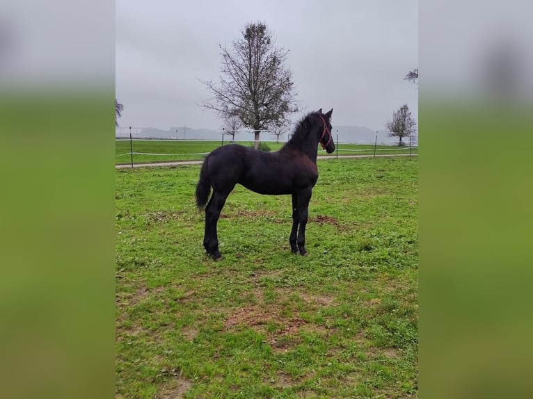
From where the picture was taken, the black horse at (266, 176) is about 413 cm away.
